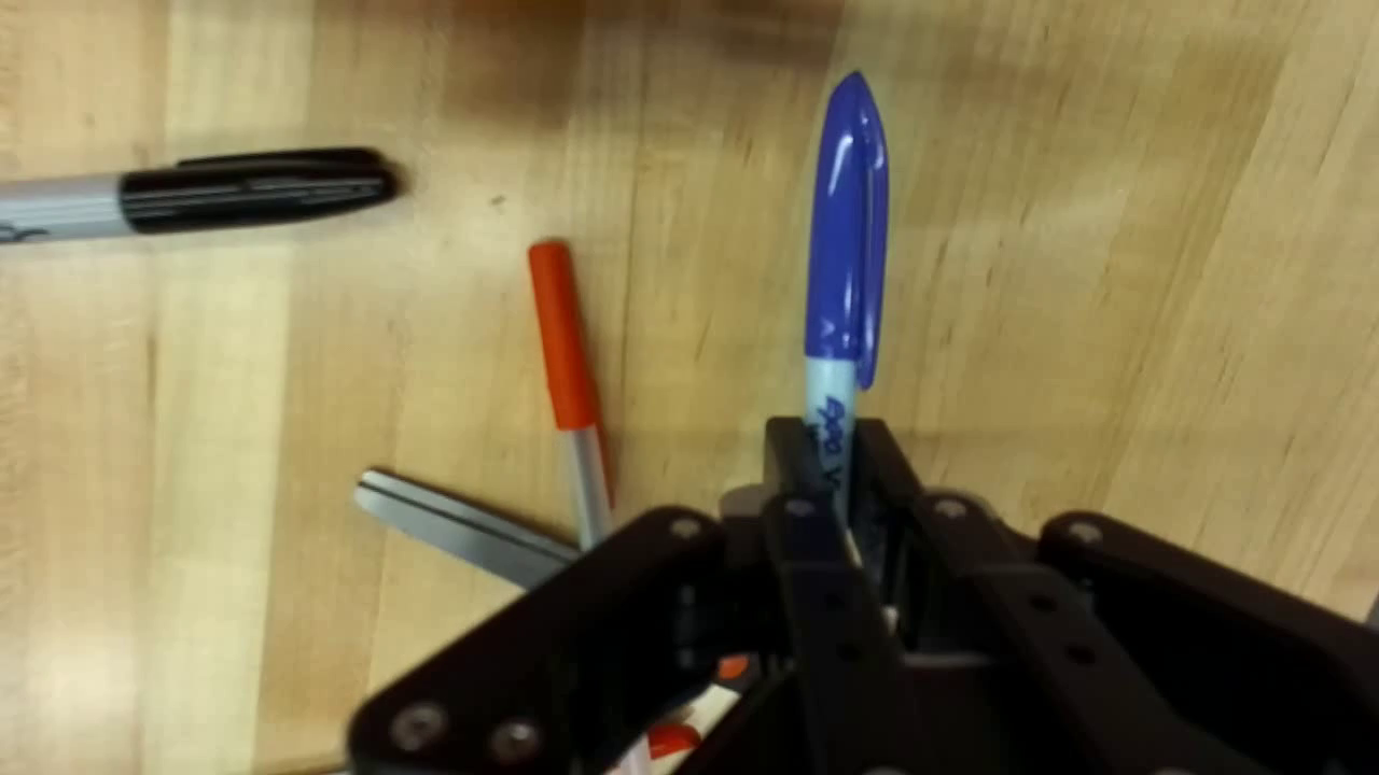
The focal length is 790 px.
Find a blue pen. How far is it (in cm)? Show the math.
Location: (846, 237)
Endpoints: (807, 288), (882, 293)
Size in the image = √((882 - 807)² + (293 - 288)²) = 75 px
Actual size ≈ 1.4 cm
Depth = focal length · actual size / size in the image = 790 · 1.4 / 75 = 14.7 cm
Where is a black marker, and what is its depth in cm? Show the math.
Location: (260, 192)
Endpoints: (196, 158), (202, 230)
Size in the image = √((202 - 196)² + (230 - 158)²) = 72 px
Actual size ≈ 1.4 cm
Depth = focal length · actual size / size in the image = 790 · 1.4 / 72 = 15.4 cm
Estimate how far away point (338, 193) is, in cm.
16.1
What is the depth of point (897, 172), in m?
0.184
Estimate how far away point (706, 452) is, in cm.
19.9
